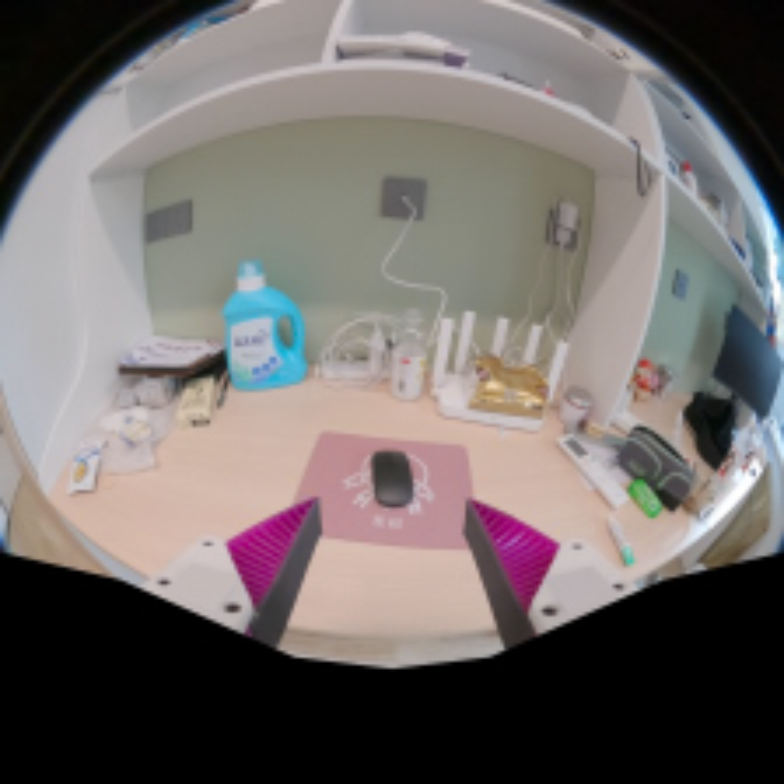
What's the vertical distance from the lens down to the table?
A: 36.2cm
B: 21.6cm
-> A
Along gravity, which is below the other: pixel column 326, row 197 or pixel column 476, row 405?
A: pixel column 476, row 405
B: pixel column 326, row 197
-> A
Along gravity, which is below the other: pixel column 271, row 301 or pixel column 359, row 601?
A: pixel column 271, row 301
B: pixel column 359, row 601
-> B
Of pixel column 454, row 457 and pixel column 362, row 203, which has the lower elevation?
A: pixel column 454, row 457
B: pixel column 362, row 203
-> A
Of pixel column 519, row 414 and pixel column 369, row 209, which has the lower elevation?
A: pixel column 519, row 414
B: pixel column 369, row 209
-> A
